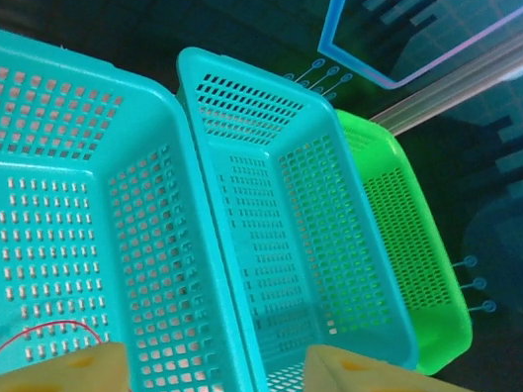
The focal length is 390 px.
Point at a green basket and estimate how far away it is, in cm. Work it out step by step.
Location: (429, 286)
Edges: (375, 123), (449, 361)
Size in pixels = sqrt((449 - 375)^2 + (361 - 123)^2) = 249 px
Real size: about 37.8 cm
Distance = focal length * real size / size in pixels = 390 * 37.8 / 249 = 59.2 cm
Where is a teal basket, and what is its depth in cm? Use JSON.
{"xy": [310, 272], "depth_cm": 51.2}
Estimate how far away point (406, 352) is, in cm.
42.4
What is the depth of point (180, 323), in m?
0.297
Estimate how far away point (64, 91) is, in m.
0.282
